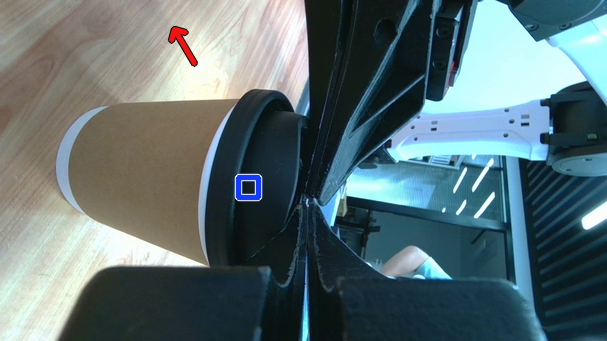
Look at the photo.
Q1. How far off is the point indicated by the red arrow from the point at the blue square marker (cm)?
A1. approximately 14.6 cm

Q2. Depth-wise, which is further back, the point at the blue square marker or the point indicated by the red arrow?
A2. the point indicated by the red arrow

